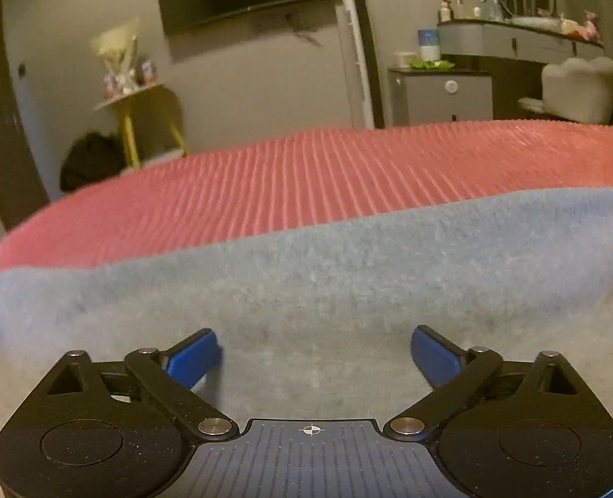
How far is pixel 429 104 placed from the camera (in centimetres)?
138.5

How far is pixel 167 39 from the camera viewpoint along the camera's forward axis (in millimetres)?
1714

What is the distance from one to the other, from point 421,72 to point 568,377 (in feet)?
5.253

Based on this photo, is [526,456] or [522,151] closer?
[526,456]

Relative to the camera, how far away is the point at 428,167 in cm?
33.8

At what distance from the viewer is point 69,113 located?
1947 mm

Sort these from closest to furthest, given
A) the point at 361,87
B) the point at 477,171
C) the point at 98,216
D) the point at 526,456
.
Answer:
the point at 526,456, the point at 477,171, the point at 98,216, the point at 361,87

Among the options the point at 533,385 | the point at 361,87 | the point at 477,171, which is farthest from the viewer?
the point at 361,87

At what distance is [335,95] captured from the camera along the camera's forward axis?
1869mm

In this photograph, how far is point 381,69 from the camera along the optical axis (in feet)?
5.269

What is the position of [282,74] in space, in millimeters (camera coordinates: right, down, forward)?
(-152, -1097, 1837)

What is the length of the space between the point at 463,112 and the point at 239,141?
4.667 feet

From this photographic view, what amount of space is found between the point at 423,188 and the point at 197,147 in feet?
7.020

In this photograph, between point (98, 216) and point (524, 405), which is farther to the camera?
point (98, 216)

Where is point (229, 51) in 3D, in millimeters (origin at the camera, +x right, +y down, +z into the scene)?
(-500, -1270, 1770)

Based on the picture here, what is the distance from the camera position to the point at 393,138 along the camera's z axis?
448mm

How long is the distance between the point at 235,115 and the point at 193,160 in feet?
5.417

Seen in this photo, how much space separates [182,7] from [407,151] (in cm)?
202.8

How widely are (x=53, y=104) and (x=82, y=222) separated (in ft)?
8.507

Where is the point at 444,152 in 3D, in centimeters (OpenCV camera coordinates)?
(17.4, -12.3, 37.4)

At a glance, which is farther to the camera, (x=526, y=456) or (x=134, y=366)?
(x=134, y=366)

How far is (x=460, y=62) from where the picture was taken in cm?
138.8

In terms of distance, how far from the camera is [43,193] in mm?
2252
